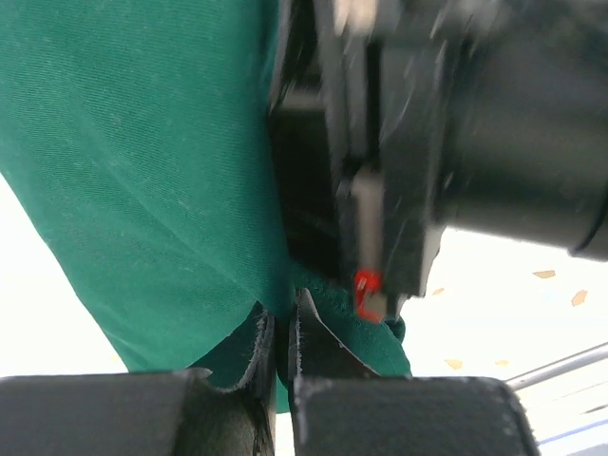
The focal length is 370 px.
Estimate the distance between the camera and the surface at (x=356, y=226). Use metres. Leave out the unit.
0.093
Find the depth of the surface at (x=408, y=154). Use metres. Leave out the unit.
0.071
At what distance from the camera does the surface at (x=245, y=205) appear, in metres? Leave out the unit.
0.113
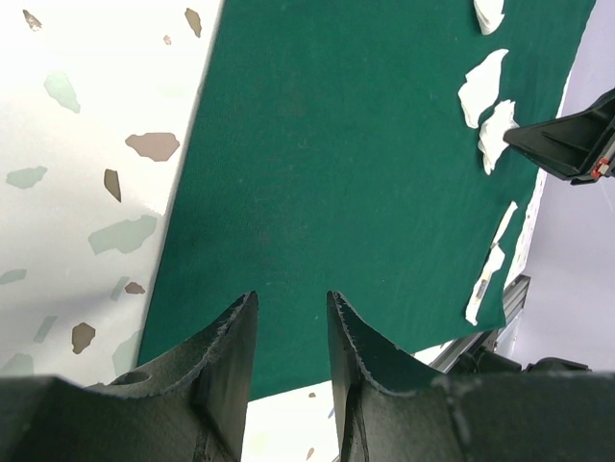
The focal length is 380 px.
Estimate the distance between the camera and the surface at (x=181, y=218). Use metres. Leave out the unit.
0.161
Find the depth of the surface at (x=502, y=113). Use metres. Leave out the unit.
0.393
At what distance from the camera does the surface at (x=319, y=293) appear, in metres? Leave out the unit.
0.249
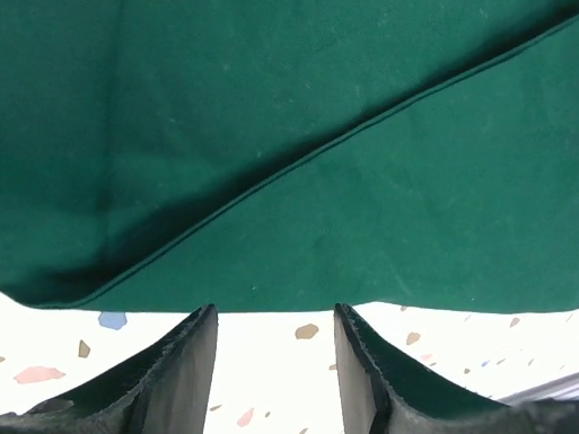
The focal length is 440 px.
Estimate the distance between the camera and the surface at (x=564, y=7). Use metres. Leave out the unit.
0.225
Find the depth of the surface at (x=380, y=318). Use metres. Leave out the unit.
0.309
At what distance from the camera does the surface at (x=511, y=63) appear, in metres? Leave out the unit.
0.224
